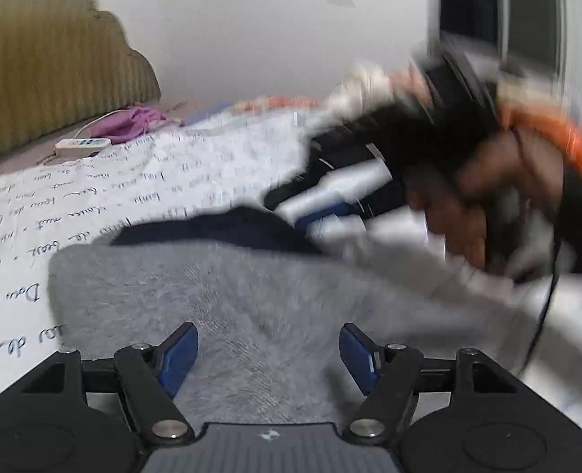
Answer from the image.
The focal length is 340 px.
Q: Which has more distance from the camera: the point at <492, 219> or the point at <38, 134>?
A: I'd go with the point at <38, 134>.
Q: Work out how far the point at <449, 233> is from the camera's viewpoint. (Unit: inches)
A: Its depth is about 7.8 inches.
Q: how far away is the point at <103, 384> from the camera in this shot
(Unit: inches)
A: Roughly 3.2 inches from the viewpoint.
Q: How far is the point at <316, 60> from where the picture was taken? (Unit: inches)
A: I'd estimate 72.2 inches.
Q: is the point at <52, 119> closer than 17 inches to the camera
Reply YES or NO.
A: NO
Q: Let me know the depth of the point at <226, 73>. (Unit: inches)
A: Estimated at 74.5 inches.
